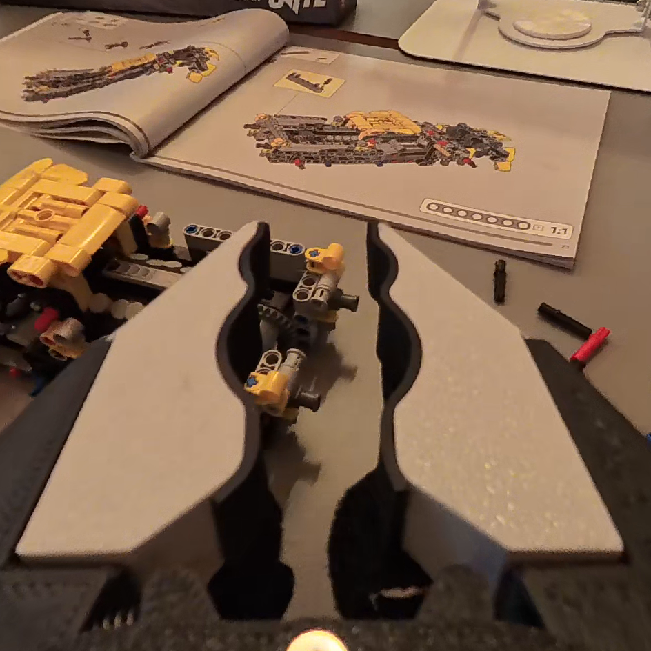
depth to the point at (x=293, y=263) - 225mm
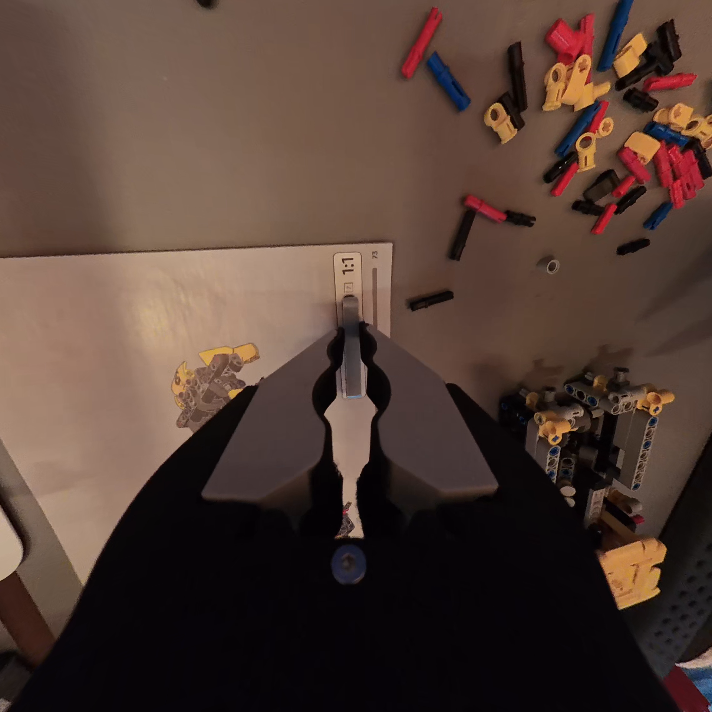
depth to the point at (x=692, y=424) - 239mm
